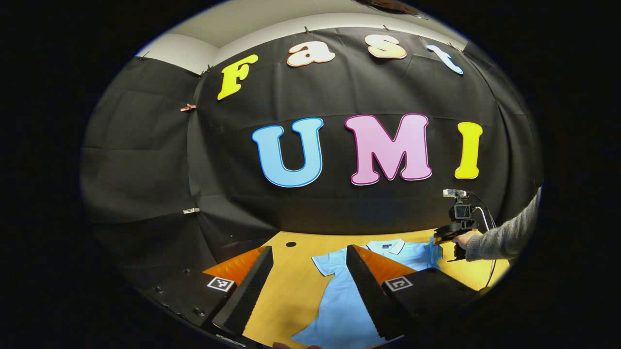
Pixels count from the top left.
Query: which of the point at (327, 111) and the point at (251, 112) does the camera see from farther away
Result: point at (251, 112)
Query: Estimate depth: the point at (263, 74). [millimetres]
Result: 603
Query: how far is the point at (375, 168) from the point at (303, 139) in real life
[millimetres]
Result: 317
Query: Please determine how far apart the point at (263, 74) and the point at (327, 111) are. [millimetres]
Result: 428
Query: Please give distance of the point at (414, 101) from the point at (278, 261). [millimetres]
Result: 935
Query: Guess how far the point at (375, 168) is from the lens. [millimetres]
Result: 572
